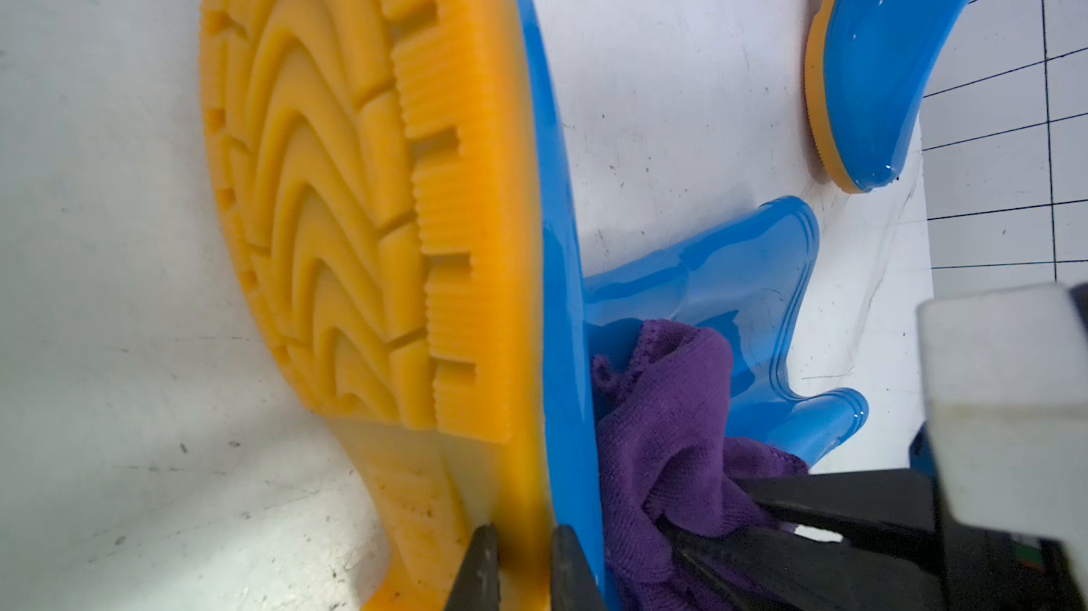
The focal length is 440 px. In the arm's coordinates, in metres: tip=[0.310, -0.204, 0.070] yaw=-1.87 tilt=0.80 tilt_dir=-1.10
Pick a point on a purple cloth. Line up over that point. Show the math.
Purple cloth: pixel (672, 464)
Going straight down, the gripper lands at: (508, 542)
Offset right in the picture ≈ 0.067 m
Offset up in the picture ≈ 0.003 m
Picture right, in the arm's axes = (cos(yaw), sin(yaw)) = (cos(-1.87), sin(-1.87)) = (-0.295, -0.956)
Picture up, in the arm's axes = (-sin(yaw), cos(yaw)) = (0.956, -0.295)
Move = offset right × picture right + offset up × picture up = 0.067 × (-0.295, -0.956) + 0.003 × (0.956, -0.295) = (-0.017, -0.065) m
New position = tip + move = (0.310, -0.204) + (-0.017, -0.065) = (0.293, -0.269) m
Length of the move = √((-0.017)² + (-0.065)²) = 0.067 m
Lined up already (within 0.02 m)? 0.067 ≥ 0.02, so no
